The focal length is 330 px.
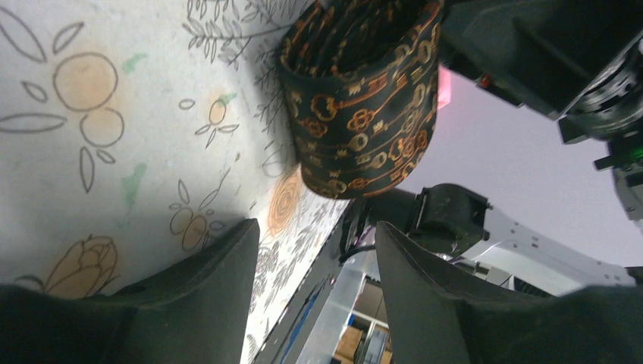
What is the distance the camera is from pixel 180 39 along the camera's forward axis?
0.082 meters

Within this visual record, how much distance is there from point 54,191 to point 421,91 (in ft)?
0.423

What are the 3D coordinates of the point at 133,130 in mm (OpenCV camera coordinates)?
(-45, -13, 77)

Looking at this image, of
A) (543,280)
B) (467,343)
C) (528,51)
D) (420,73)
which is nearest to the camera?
(467,343)

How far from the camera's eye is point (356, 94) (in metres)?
0.114

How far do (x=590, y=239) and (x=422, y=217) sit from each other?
47.7 centimetres

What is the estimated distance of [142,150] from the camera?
81 millimetres

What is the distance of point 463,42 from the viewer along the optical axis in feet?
0.513

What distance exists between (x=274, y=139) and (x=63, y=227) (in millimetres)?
92

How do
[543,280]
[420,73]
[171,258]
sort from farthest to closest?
1. [543,280]
2. [420,73]
3. [171,258]

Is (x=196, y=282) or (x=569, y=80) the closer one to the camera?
(x=196, y=282)

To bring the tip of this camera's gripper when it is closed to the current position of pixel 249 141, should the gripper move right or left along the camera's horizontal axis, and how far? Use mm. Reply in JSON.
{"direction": "left", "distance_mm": 27}

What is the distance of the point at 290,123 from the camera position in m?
0.150

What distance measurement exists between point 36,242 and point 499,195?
2.533 ft

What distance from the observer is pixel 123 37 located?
0.068 meters

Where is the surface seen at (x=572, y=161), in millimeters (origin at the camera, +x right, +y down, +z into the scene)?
(473, -46, 611)

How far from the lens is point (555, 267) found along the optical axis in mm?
376

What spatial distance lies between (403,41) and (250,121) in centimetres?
6.4

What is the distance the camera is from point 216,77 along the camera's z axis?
3.90 inches

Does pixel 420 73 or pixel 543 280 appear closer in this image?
pixel 420 73

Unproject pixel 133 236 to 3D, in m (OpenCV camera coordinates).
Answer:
(-0.051, 0.014, 0.087)

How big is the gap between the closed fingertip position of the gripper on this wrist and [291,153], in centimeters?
4.5

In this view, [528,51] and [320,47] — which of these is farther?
[528,51]

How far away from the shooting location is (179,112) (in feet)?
0.292

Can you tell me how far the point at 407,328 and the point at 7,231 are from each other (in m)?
0.102

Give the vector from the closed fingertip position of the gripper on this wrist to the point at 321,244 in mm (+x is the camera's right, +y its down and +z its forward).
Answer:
(1, 37, 157)

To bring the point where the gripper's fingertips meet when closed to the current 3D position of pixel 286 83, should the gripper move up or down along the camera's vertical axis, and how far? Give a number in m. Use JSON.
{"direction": "up", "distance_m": 0.056}
